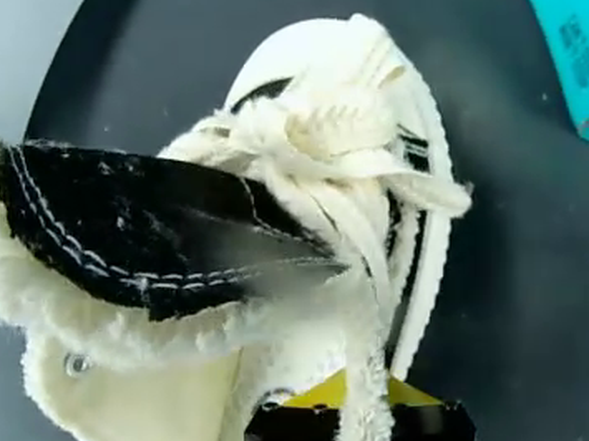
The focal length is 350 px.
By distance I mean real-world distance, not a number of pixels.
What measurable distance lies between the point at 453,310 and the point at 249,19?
0.212m

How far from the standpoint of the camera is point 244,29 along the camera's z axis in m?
0.202

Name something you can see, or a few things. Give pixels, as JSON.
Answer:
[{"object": "shoe", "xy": [248, 267]}]

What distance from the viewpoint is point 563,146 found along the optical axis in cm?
15.4

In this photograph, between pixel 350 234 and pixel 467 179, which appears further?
pixel 467 179

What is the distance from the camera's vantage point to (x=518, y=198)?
0.503ft

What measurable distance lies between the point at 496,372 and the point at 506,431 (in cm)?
3.6

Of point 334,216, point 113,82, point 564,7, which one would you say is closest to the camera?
point 334,216

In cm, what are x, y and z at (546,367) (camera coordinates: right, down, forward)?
(12.5, 7.5, 13.3)

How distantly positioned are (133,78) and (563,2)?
11.03 inches

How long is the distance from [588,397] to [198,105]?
0.279 metres

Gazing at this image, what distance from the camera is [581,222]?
0.472 feet

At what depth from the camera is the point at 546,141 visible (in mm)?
156

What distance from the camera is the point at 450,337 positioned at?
14.6cm

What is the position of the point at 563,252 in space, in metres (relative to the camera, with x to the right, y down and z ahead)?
(0.138, 0.015, 0.143)

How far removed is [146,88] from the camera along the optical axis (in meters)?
0.205

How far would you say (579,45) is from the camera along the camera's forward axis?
0.432 feet

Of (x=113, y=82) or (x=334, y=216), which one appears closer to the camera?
(x=334, y=216)
